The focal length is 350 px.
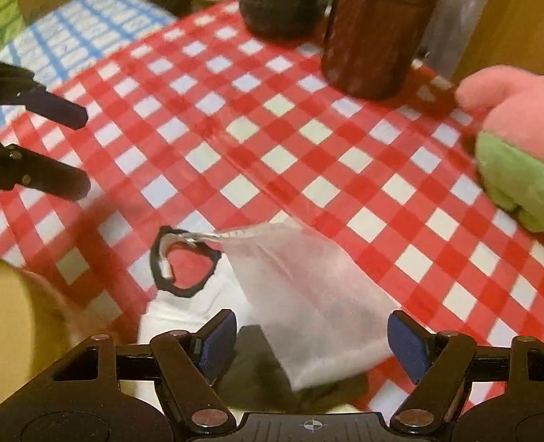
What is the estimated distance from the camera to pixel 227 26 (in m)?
0.459

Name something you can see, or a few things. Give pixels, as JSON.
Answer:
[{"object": "black ring", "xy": [181, 259]}]

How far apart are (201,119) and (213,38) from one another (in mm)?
167

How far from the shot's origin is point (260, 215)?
12.10 inches

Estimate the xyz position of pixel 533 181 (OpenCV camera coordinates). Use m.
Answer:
(0.236, -0.038, 0.254)

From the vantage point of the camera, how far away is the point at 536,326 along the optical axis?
250mm

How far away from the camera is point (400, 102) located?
392mm

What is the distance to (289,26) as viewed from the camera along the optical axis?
0.421m

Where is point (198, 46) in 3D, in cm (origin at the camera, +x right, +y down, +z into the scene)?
(-10.5, -23.7, 43.2)

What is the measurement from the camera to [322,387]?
182 millimetres

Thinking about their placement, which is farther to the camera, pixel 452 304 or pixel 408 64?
pixel 408 64

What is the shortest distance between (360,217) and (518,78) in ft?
0.706

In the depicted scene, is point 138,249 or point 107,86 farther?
point 107,86

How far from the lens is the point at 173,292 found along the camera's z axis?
0.266 metres

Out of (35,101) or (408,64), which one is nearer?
(35,101)

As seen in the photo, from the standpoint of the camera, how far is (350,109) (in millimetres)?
381

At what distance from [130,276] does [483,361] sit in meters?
0.265

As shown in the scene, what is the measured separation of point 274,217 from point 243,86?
181mm
